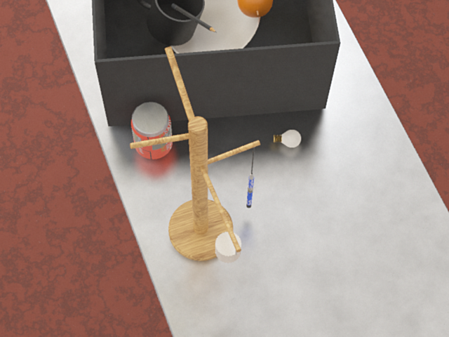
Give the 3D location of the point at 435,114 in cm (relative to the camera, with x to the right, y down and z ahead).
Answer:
(58.5, -15.1, 258.2)

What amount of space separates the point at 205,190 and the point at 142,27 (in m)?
0.482

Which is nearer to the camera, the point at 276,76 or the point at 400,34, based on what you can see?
the point at 276,76

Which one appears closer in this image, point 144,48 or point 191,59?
point 191,59

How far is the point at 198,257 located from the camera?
157.0 cm

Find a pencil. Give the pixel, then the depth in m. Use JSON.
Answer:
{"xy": [192, 17], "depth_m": 1.621}

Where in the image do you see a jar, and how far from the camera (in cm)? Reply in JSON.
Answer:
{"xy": [151, 127], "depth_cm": 157.7}

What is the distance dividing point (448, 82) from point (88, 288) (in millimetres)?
1152

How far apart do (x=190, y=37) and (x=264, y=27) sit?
0.545ft

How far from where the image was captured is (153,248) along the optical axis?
159.0 cm

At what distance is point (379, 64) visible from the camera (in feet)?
8.689

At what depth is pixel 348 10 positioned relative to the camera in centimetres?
272.5

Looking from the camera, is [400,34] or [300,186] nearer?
[300,186]

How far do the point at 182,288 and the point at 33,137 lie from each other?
3.645 ft

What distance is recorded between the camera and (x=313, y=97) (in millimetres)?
1666

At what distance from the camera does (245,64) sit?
1.543 meters

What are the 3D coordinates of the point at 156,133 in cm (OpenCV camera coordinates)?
(-11.6, -6.0, 157.4)

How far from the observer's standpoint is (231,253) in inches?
50.60

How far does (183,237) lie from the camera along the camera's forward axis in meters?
1.584
